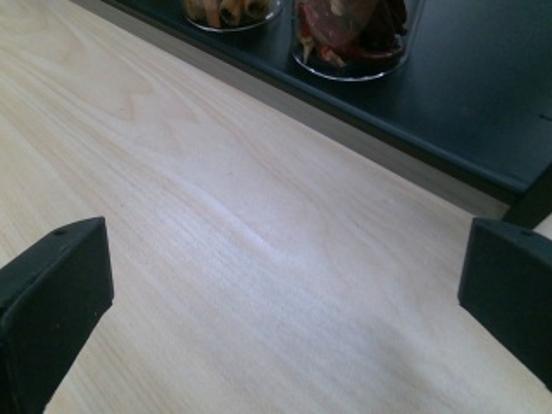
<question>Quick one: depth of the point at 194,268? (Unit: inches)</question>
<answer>It's 6.0 in away.</answer>
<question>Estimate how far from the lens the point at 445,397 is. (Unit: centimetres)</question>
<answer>Close to 12.4 cm.</answer>
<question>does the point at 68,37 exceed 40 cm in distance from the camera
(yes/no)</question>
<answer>no</answer>
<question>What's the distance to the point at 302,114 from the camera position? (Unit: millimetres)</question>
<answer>197 mm or so.</answer>
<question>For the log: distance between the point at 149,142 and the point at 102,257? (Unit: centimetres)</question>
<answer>I'd say 11.7 cm.</answer>
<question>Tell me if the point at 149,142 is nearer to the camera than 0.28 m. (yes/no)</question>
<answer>yes</answer>
